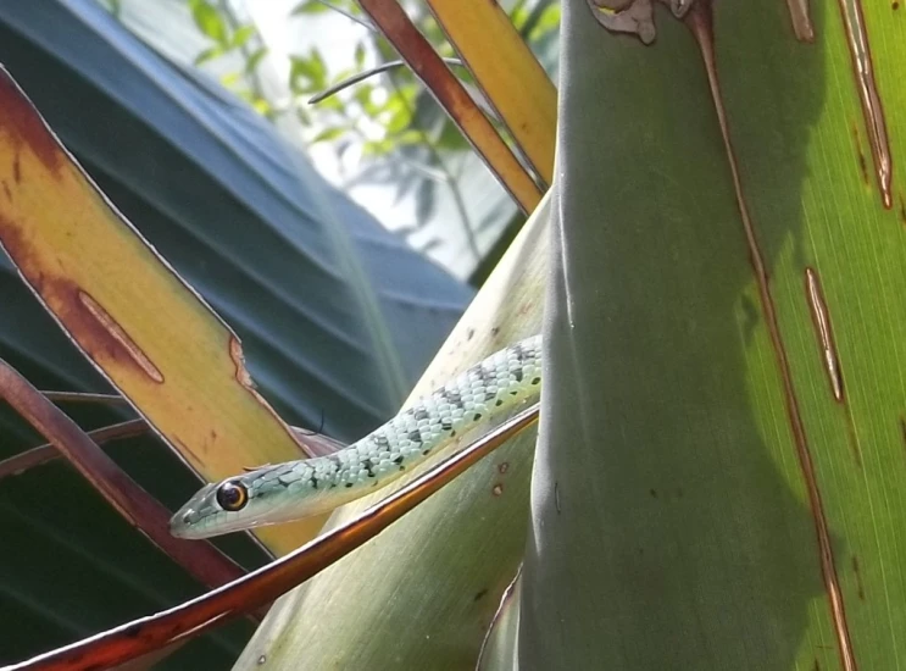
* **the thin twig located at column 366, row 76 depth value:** 38 centimetres.
